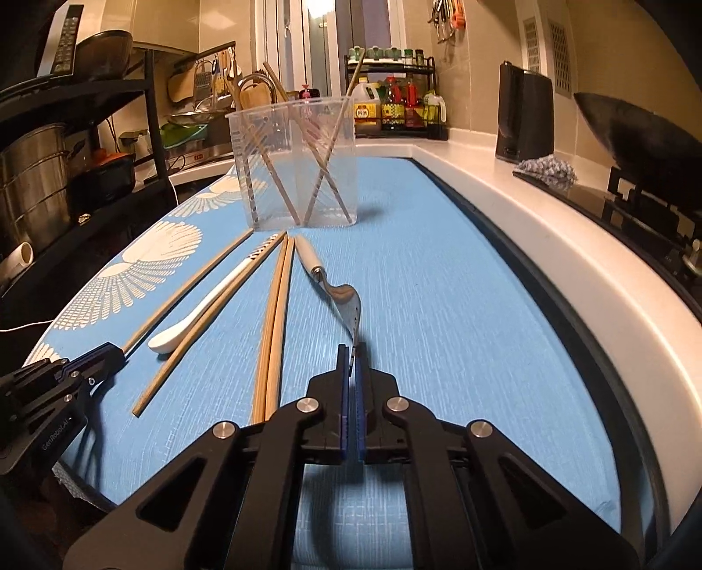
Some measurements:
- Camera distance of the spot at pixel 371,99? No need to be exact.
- It's 934 mm away.
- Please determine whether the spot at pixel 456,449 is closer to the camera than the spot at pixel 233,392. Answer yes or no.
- yes
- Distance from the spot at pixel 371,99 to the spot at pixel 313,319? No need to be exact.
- It's about 1112 mm.
